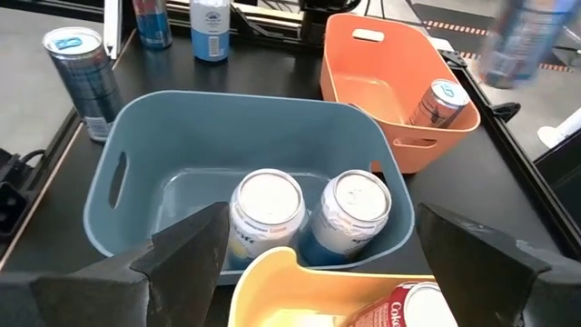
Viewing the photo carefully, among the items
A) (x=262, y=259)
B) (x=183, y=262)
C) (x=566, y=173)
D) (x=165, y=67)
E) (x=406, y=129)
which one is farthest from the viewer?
(x=566, y=173)

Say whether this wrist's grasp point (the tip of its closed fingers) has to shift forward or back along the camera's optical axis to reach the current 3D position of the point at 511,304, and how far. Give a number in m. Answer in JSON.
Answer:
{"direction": "back", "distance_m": 0.044}

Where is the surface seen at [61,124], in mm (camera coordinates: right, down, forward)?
(-331, -56, 409)

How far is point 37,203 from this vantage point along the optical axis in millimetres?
331

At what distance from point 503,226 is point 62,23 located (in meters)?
0.871

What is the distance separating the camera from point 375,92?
1.922 ft

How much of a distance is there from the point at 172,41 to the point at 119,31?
94 millimetres

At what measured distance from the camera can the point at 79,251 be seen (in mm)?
309

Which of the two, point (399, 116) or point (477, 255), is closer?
point (477, 255)

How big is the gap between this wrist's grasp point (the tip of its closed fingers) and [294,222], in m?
0.143

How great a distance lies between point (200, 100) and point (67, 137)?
0.216 m

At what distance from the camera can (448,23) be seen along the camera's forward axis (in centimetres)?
323.7

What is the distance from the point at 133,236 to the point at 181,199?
0.264ft

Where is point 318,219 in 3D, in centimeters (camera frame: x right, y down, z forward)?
(2.1, 5.3, 28.7)

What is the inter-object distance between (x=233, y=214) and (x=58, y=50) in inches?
9.97

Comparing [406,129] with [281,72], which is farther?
[281,72]

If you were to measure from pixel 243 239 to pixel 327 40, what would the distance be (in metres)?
0.373

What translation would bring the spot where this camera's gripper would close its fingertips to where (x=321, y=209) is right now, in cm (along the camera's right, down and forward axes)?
(1.4, 2.3, 16.8)

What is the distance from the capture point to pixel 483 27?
10.988 ft

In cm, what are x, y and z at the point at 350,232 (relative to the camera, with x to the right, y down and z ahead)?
(4.9, 6.0, 26.3)

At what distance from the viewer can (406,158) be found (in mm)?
414

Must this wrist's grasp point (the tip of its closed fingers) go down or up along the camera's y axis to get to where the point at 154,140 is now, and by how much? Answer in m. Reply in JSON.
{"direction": "up", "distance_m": 0.046}

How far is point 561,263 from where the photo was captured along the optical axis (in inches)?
2.45

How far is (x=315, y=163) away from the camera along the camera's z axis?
16.22 inches

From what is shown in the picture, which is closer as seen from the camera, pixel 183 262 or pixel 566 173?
pixel 183 262

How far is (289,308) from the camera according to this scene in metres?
0.308

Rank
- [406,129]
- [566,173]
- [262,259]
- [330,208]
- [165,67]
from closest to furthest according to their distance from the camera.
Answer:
[262,259], [330,208], [406,129], [165,67], [566,173]
